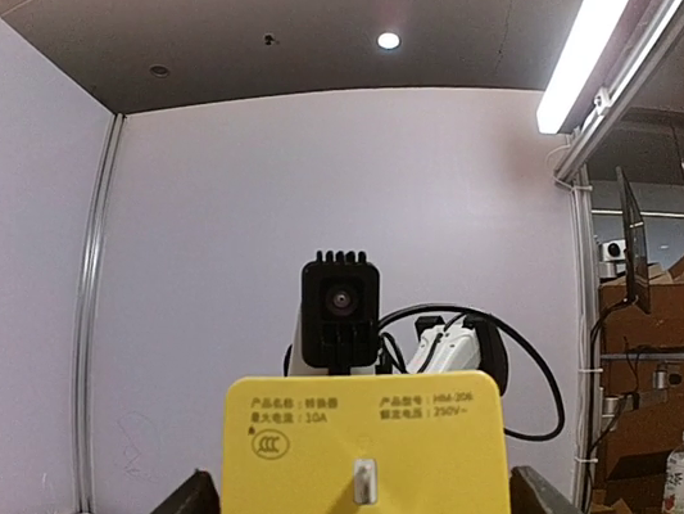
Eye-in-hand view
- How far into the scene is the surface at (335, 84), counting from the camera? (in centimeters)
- Approximately 253.0 cm.
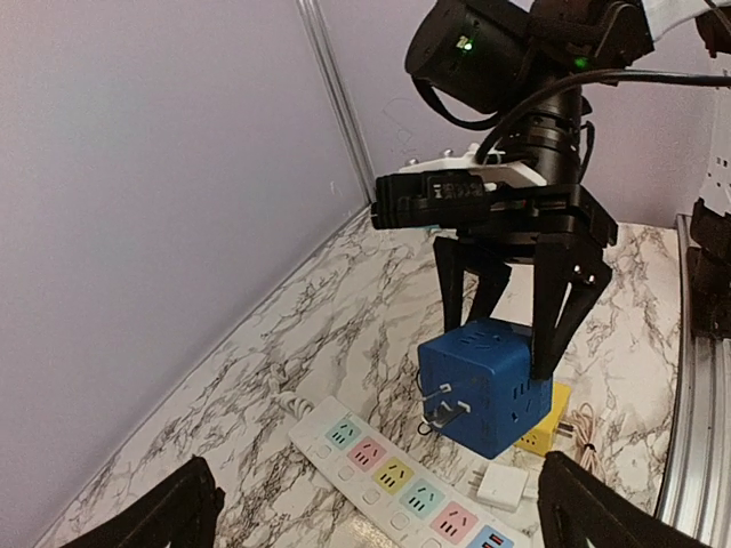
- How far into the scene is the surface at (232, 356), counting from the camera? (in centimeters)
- Approximately 63.8 cm.
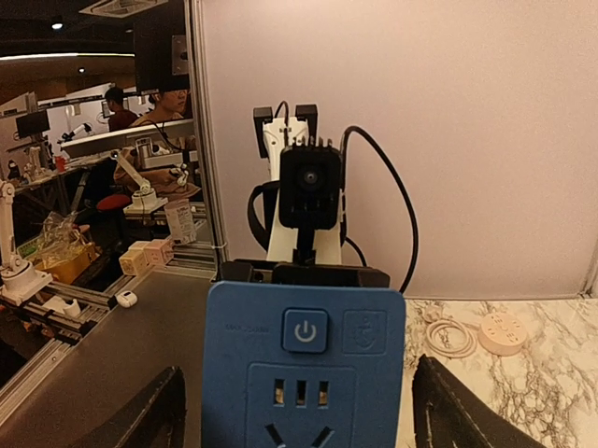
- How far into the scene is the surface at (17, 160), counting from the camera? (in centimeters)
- Approximately 231.0 cm.
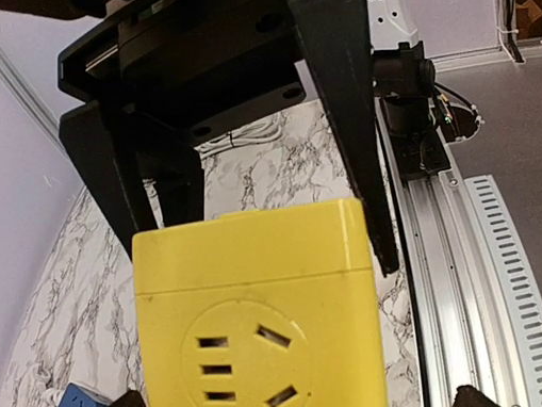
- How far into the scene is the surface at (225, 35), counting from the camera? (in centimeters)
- Approximately 9.4 cm.
